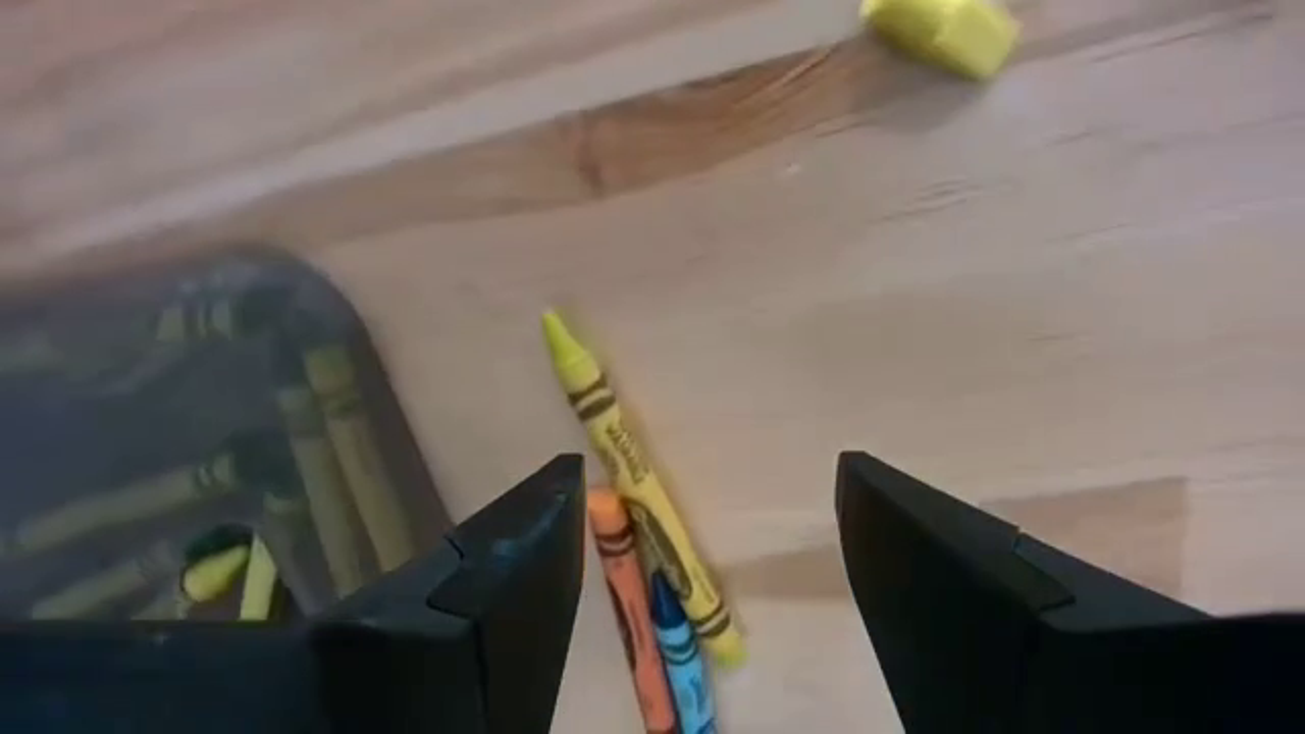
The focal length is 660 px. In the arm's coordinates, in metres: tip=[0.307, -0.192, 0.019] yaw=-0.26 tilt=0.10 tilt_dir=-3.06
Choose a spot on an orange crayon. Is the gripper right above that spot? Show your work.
Orange crayon: at (608, 520)
Going straight down, the gripper lands at: (719, 412)
Offset right in the image ≈ -0.023 m
Offset up in the image ≈ -0.026 m
Image right, in the arm's axes = (cos(yaw), sin(yaw)) = (cos(-0.26), sin(-0.26)) = (0.966, -0.257)
Image up, in the arm's axes = (-sin(yaw), cos(yaw)) = (0.257, 0.966)
Move = offset right × image right + offset up × image up = -0.023 × (0.966, -0.257) + (-0.026) × (0.257, 0.966) = (-0.029, -0.019) m
Target = tip + move = (0.307, -0.192) + (-0.029, -0.019) = (0.278, -0.211) m
Distance to move = √((-0.029)² + (-0.019)²) = 0.035 m
Lined up (within 0.02 m)? 0.035 ≥ 0.02, so no
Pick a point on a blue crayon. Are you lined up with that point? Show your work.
Blue crayon: at (686, 671)
Going straight down, the gripper lands at: (719, 412)
Offset right in the image ≈ -0.006 m
Offset up in the image ≈ -0.068 m
Image right, in the arm's axes = (cos(yaw), sin(yaw)) = (cos(-0.26), sin(-0.26)) = (0.966, -0.257)
Image up, in the arm's axes = (-sin(yaw), cos(yaw)) = (0.257, 0.966)
Move = offset right × image right + offset up × image up = -0.006 × (0.966, -0.257) + (-0.068) × (0.257, 0.966) = (-0.023, -0.064) m
Target = tip + move = (0.307, -0.192) + (-0.023, -0.064) = (0.284, -0.256) m
Distance to move = √((-0.023)² + (-0.064)²) = 0.068 m
Lined up (within 0.02 m)? 0.068 ≥ 0.02, so no
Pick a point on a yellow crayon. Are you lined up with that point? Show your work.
Yellow crayon: at (592, 396)
Going straight down, the gripper lands at: (719, 412)
Offset right in the image ≈ -0.026 m
Offset up in the image ≈ 0.003 m
Image right, in the arm's axes = (cos(yaw), sin(yaw)) = (cos(-0.26), sin(-0.26)) = (0.966, -0.257)
Image up, in the arm's axes = (-sin(yaw), cos(yaw)) = (0.257, 0.966)
Move = offset right × image right + offset up × image up = -0.026 × (0.966, -0.257) + 0.003 × (0.257, 0.966) = (-0.024, 0.010) m
Target = tip + move = (0.307, -0.192) + (-0.024, 0.010) = (0.283, -0.182) m
Distance to move = √((-0.024)² + 0.010²) = 0.026 m
Lined up (within 0.02 m)? 0.026 ≥ 0.02, so no
